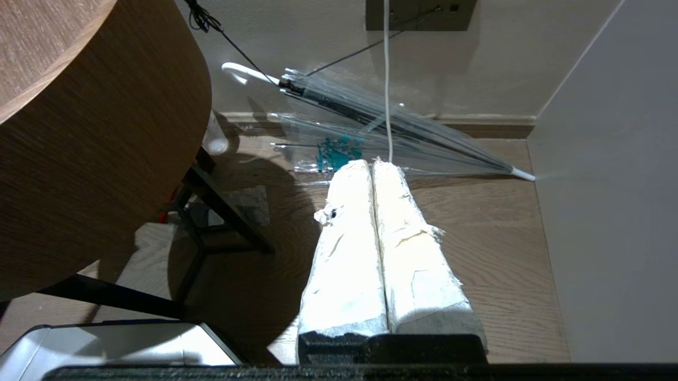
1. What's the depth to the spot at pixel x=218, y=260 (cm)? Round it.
75cm.
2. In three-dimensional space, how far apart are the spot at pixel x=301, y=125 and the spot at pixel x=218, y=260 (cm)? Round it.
35cm.
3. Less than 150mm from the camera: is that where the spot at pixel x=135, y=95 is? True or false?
False.
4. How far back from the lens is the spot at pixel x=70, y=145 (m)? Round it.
0.23m.
